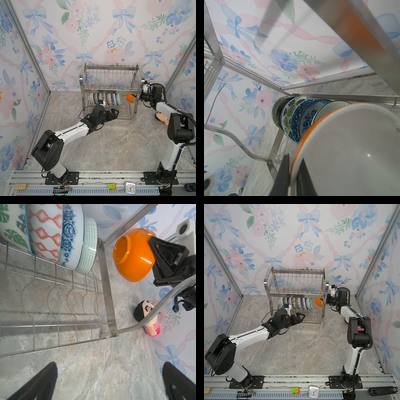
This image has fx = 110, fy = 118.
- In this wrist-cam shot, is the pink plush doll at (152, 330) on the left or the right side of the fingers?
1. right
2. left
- 1
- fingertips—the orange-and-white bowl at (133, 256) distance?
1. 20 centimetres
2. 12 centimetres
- 1
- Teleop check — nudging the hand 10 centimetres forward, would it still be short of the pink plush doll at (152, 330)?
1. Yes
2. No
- 1
